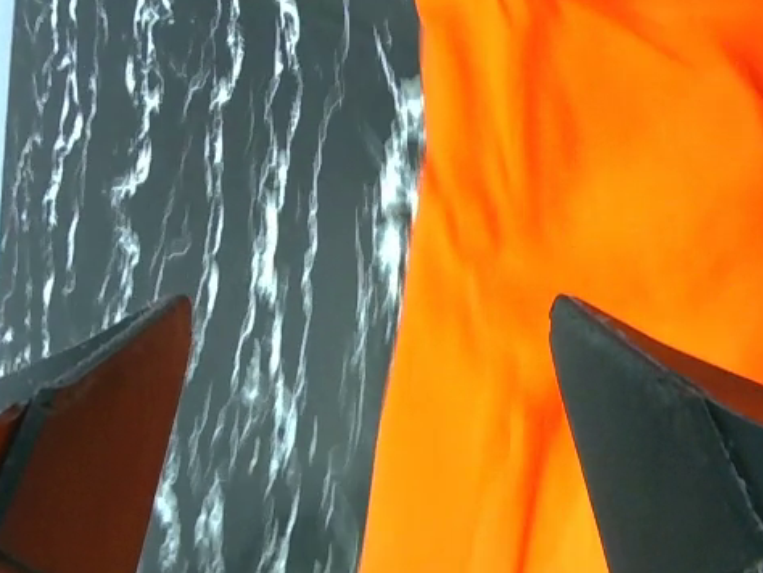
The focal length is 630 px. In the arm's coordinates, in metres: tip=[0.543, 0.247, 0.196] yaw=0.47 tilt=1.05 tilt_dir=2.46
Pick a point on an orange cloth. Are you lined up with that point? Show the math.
Orange cloth: pixel (655, 118)
Spot straight below the gripper: (591, 283)
Offset right in the image ≈ 0.030 m
Offset up in the image ≈ 0.071 m
Image right, in the arm's axes = (cos(yaw), sin(yaw)) = (cos(0.47), sin(0.47)) = (0.892, 0.453)
Image up, in the arm's axes = (-sin(yaw), cos(yaw)) = (-0.453, 0.892)
Move = offset right × image right + offset up × image up = 0.030 × (0.892, 0.453) + 0.071 × (-0.453, 0.892) = (-0.005, 0.077) m
New position = tip + move = (0.543, 0.247) + (-0.005, 0.077) = (0.538, 0.324) m
Distance to move = √((-0.005)² + 0.077²) = 0.077 m
Lined up (within 0.02 m)? 0.077 ≥ 0.02, so no
